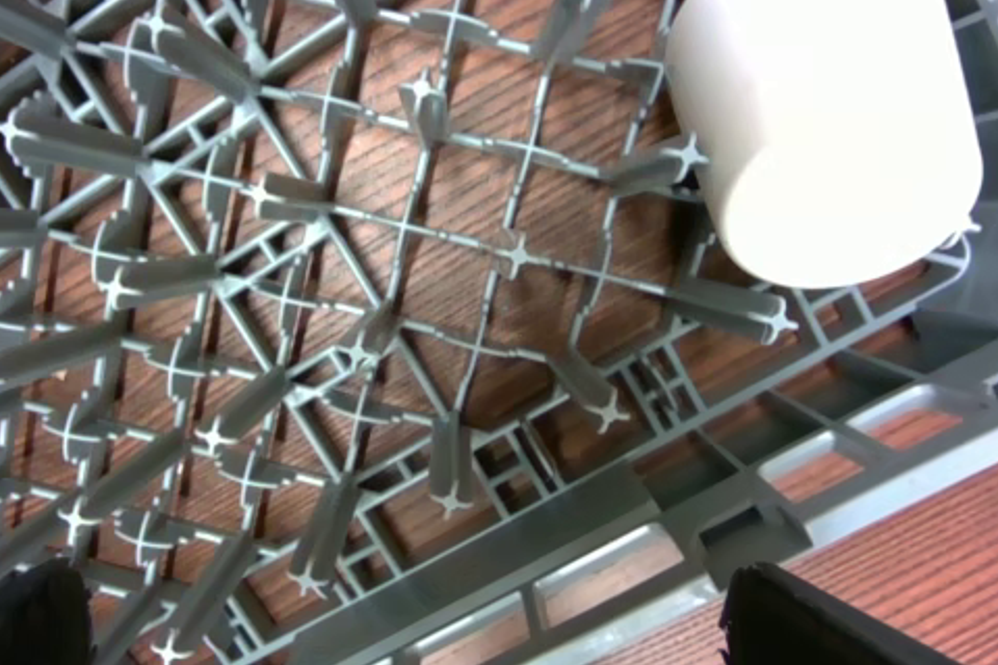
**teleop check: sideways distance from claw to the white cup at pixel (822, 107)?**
right by 9.8 centimeters

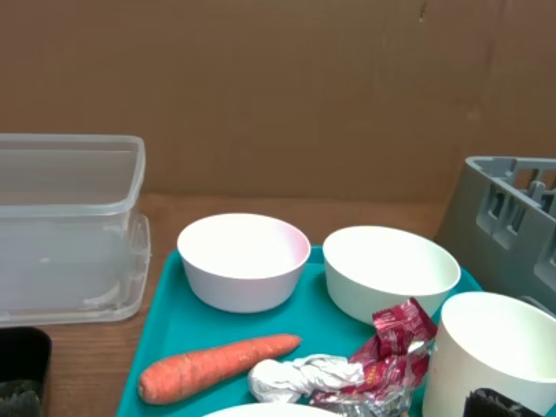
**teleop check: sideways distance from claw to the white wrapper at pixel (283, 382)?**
right by 2.1 centimeters

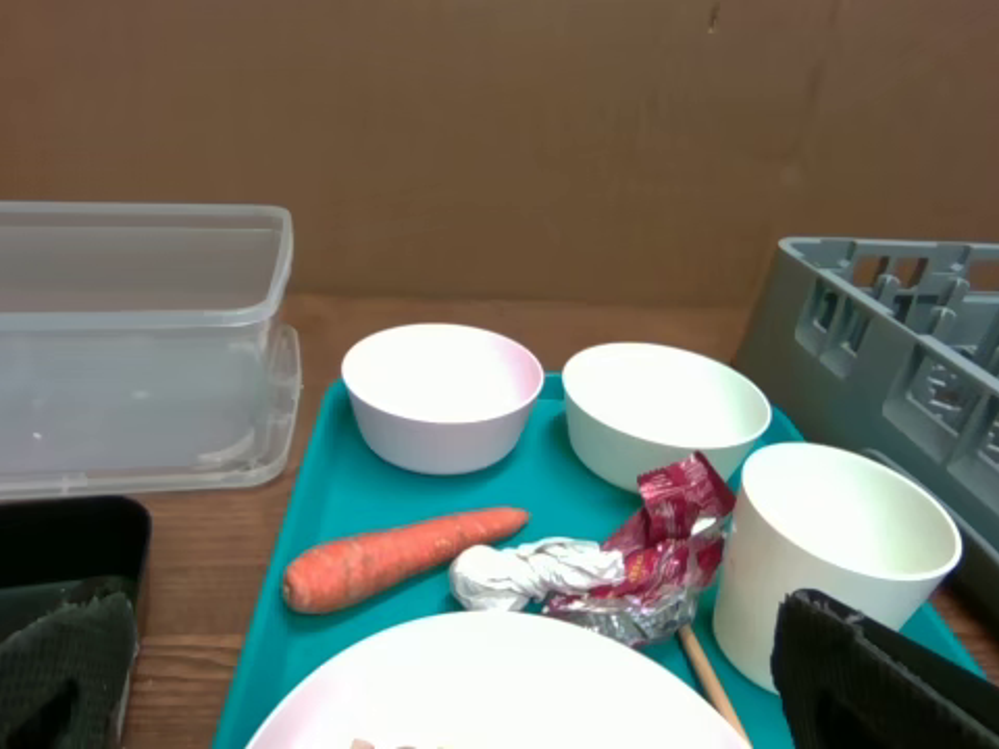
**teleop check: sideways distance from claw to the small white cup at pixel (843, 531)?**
right by 16.5 centimeters

